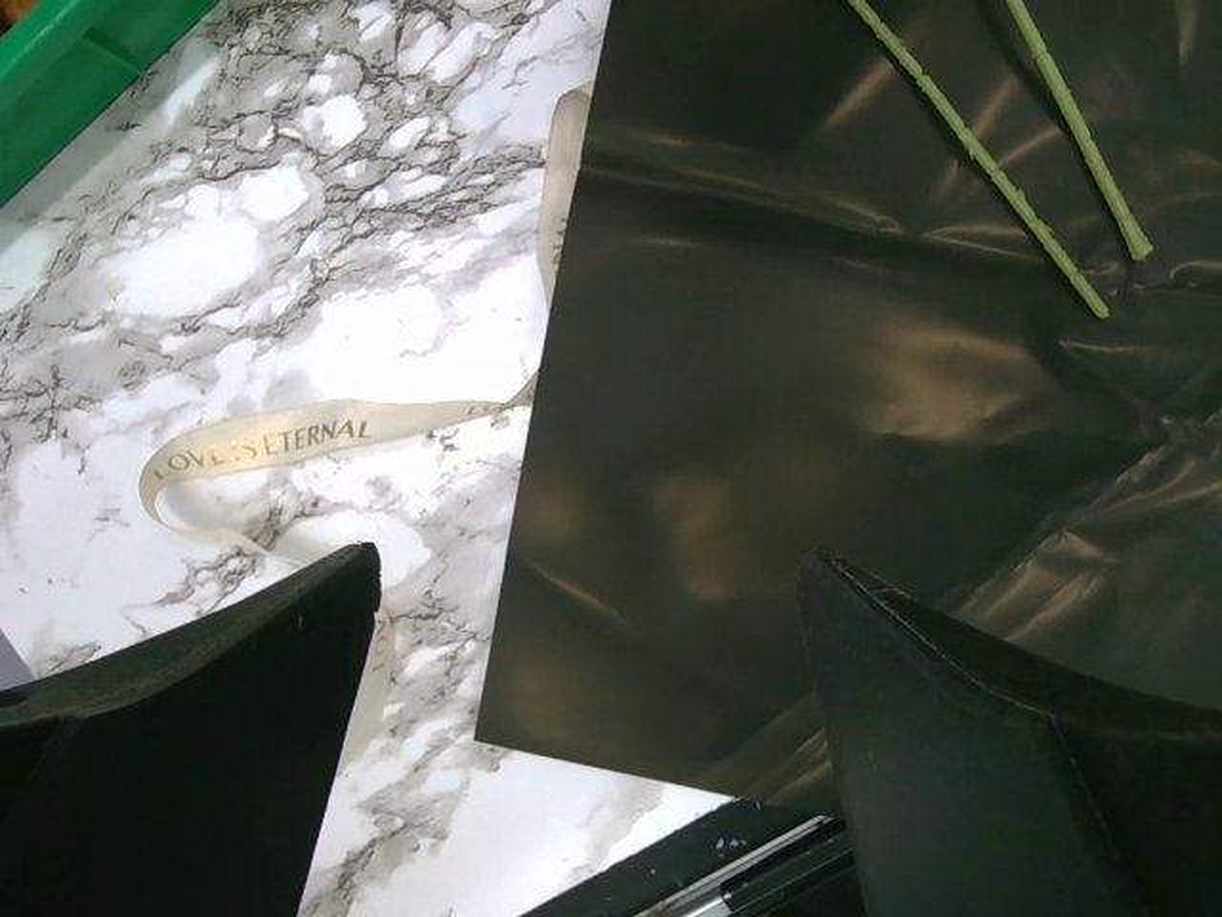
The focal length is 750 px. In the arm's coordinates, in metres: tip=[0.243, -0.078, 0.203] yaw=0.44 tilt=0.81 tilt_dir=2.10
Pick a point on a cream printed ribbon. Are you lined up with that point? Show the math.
Cream printed ribbon: pixel (298, 434)
Where the gripper would land if lowered vertically: (640, 480)
Gap right in the picture ~ -0.160 m
Gap up in the picture ~ 0.020 m
Picture right, in the arm's axes = (cos(yaw), sin(yaw)) = (cos(0.44), sin(0.44)) = (0.905, 0.426)
Picture up, in the arm's axes = (-sin(yaw), cos(yaw)) = (-0.426, 0.905)
Move = gap right * picture right + gap up * picture up = -0.160 * (0.905, 0.426) + 0.020 * (-0.426, 0.905) = (-0.153, -0.050) m
Target = tip + move = (0.243, -0.078) + (-0.153, -0.050) = (0.090, -0.128) m
Length of the move = sqrt((-0.153)**2 + (-0.050)**2) = 0.161 m
Lined up (within 0.02 m)? 0.161 >= 0.02, so no
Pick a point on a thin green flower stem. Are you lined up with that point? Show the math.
Thin green flower stem: pixel (1016, 199)
Where the gripper would land if lowered vertically: (640, 480)
Gap right in the picture ~ 0.156 m
Gap up in the picture ~ 0.118 m
Picture right, in the arm's axes = (cos(yaw), sin(yaw)) = (cos(0.44), sin(0.44)) = (0.905, 0.426)
Picture up, in the arm's axes = (-sin(yaw), cos(yaw)) = (-0.426, 0.905)
Move = gap right * picture right + gap up * picture up = 0.156 * (0.905, 0.426) + 0.118 * (-0.426, 0.905) = (0.091, 0.173) m
Target = tip + move = (0.243, -0.078) + (0.091, 0.173) = (0.334, 0.095) m
Length of the move = sqrt(0.091**2 + 0.173**2) = 0.195 m
Lined up (within 0.02 m)? 0.195 >= 0.02, so no
